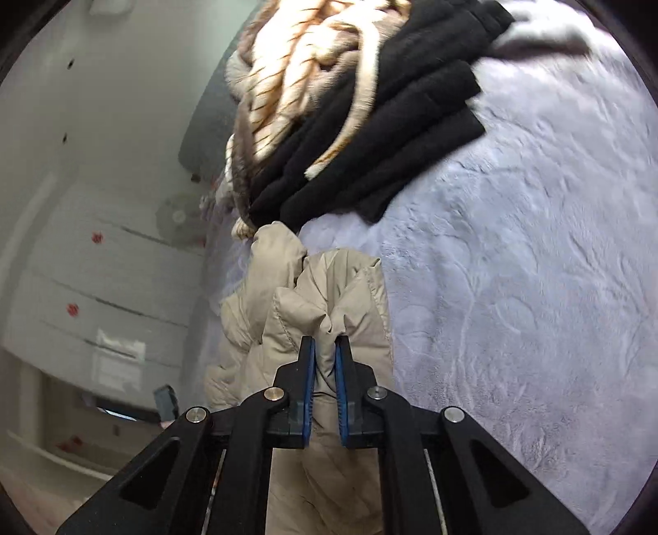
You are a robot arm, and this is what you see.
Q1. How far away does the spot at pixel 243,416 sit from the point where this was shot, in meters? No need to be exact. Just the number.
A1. 0.07

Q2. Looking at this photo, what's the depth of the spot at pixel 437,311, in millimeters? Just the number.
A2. 167

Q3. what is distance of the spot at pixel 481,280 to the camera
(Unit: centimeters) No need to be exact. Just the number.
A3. 14

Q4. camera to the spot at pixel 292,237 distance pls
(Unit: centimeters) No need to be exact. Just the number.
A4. 27

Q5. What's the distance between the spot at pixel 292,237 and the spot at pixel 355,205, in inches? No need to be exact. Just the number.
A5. 3

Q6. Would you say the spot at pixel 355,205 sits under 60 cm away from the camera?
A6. yes

